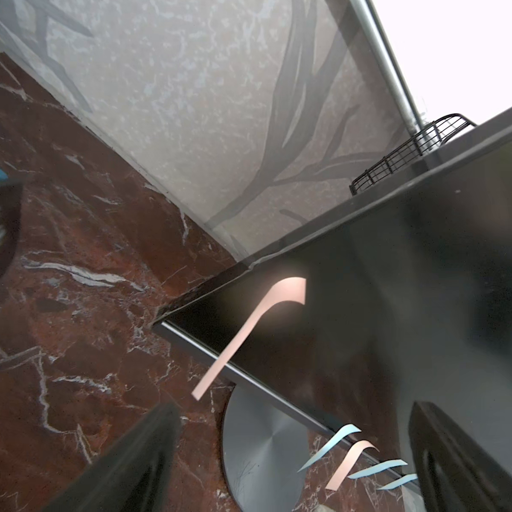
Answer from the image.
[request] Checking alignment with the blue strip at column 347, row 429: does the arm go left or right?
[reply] right
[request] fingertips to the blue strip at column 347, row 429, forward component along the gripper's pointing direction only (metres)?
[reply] 0.119
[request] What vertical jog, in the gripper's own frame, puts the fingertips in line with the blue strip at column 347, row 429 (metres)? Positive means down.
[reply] 0.186
